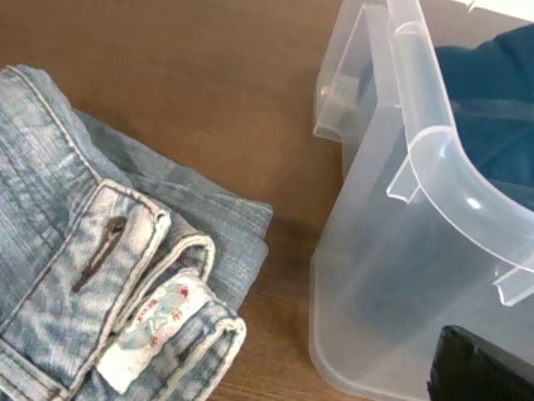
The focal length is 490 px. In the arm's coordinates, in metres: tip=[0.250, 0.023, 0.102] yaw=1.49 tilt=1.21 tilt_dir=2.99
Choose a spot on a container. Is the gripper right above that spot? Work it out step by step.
Container: pixel (437, 256)
Going straight down, the gripper lands: below the image
Offset right in the image ≈ 0.078 m
Offset up in the image ≈ 0.044 m
Image right, in the arm's axes = (cos(yaw), sin(yaw)) = (cos(1.49), sin(1.49)) = (0.081, 0.997)
Image up, in the arm's axes = (-sin(yaw), cos(yaw)) = (-0.997, 0.081)
Move = offset right × image right + offset up × image up = 0.078 × (0.081, 0.997) + 0.044 × (-0.997, 0.081) = (-0.038, 0.081) m
Target = tip + move = (0.250, 0.023) + (-0.038, 0.081) = (0.212, 0.104) m
Length of the move = √((-0.038)² + 0.081²) = 0.089 m
Lined up (within 0.02 m)? 0.089 ≥ 0.02, so no
